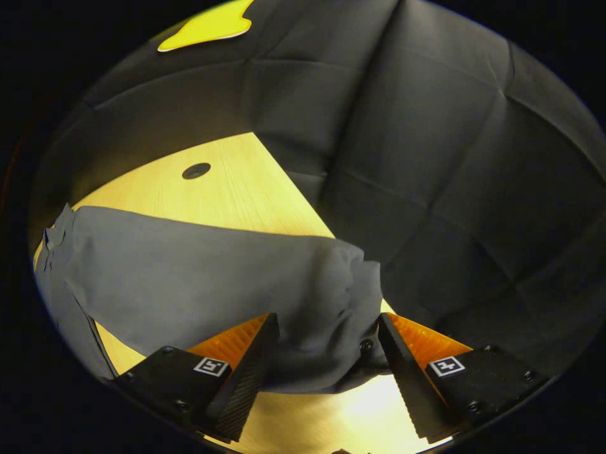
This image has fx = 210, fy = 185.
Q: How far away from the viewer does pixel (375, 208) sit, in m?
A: 0.476 m
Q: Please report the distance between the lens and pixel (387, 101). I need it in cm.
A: 32.6 cm
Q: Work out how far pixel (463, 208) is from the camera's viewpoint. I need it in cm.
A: 34.6 cm
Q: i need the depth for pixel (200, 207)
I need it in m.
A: 0.259 m
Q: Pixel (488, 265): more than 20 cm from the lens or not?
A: Yes
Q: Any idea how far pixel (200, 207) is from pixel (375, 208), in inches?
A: 15.4 in
